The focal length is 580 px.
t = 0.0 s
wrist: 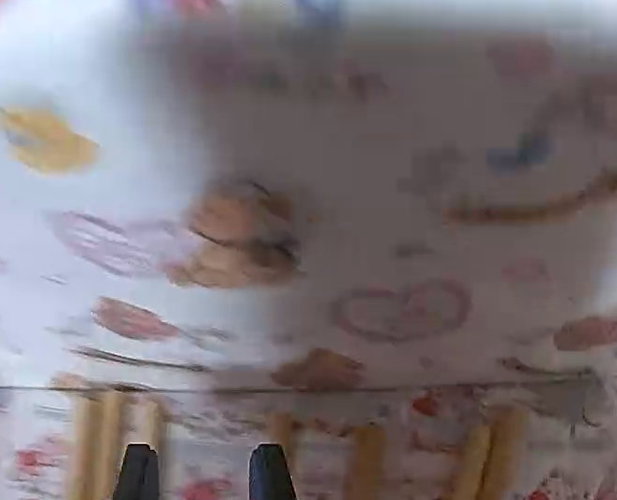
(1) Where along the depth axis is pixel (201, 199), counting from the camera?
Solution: The picture puts pixel (201, 199) at a depth of 10.9 cm.
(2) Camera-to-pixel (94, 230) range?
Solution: Pixel (94, 230) appears at a camera distance of 11.5 cm.
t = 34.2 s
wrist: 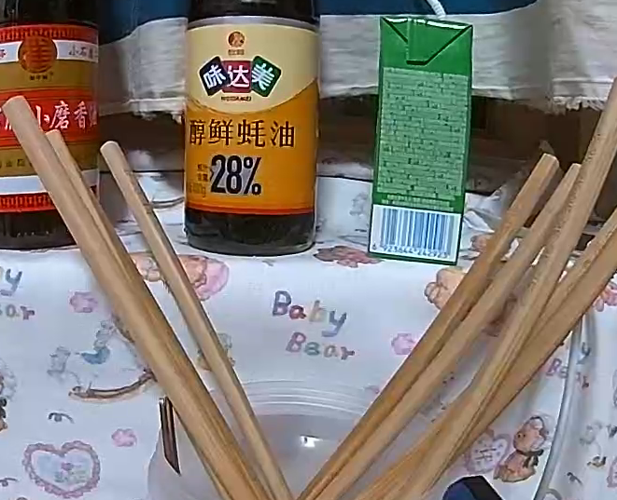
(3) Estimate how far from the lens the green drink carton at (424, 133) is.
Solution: The camera sees the green drink carton at (424, 133) at a depth of 24.1 cm.
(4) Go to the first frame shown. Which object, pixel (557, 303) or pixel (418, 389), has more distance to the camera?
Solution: In terms of distance to the camera, between pixel (557, 303) and pixel (418, 389) the larger belongs to pixel (418, 389).
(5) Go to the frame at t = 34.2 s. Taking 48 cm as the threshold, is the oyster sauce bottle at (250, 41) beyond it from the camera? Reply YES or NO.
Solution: NO.
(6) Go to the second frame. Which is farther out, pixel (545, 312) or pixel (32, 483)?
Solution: Depth comparison of pixel (545, 312) and pixel (32, 483): the farther is pixel (32, 483).
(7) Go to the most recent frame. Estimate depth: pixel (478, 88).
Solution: The range from the camera to pixel (478, 88) is 29.7 cm.
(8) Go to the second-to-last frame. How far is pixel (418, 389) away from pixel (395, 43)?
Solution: distance from pixel (418, 389) to pixel (395, 43) is roughly 13.4 cm
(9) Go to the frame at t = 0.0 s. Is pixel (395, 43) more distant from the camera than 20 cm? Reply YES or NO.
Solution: NO.
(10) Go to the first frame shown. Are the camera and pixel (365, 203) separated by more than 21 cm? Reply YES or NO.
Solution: NO.
